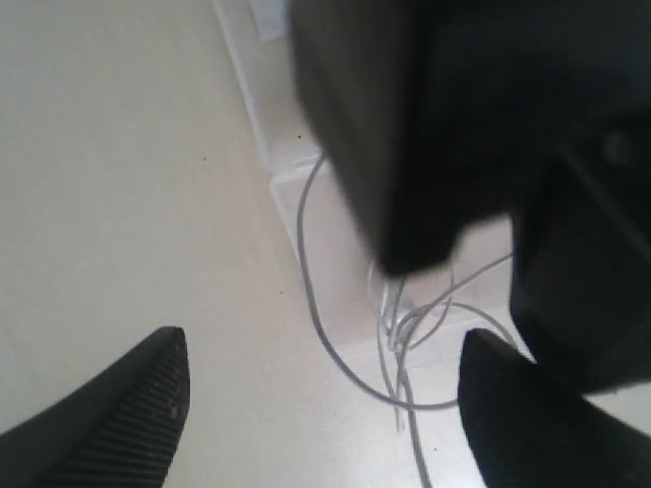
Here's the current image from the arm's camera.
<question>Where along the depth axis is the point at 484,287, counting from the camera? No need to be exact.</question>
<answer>~206 mm.</answer>
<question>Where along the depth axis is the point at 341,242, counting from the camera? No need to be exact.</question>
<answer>~192 mm.</answer>
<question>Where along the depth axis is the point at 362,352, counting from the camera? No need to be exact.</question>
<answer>~215 mm.</answer>
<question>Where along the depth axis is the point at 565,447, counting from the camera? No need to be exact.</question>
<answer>~74 mm.</answer>
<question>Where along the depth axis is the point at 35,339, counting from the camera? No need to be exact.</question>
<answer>~199 mm.</answer>
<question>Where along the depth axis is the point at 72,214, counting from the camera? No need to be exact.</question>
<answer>~178 mm.</answer>
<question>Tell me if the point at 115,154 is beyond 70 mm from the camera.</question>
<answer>Yes.</answer>
